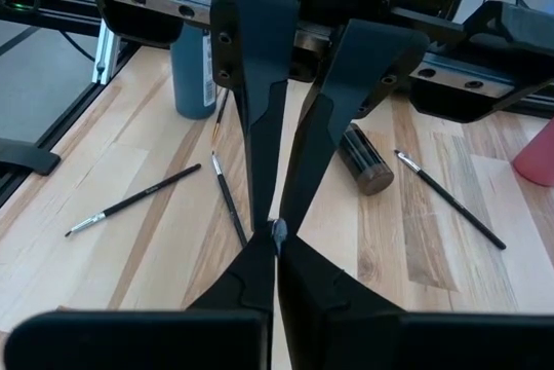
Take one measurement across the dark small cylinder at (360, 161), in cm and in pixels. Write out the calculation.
Physical size: about 3.2 cm
Opposite edges: (349, 170), (376, 150)
Size in the image = sqrt((376 - 349)^2 + (170 - 150)^2) = 34 px
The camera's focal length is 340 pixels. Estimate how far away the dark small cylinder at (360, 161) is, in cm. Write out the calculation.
Depth = focal length * physical size / size in the image = 340 * 3.2 / 34 = 32.0 cm
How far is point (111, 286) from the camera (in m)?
0.260
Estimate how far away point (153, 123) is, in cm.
38.4
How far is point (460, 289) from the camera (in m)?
0.278
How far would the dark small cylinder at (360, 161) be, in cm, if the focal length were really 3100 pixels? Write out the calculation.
Depth = focal length * physical size / size in the image = 3100 * 3.2 / 34 = 291.8 cm
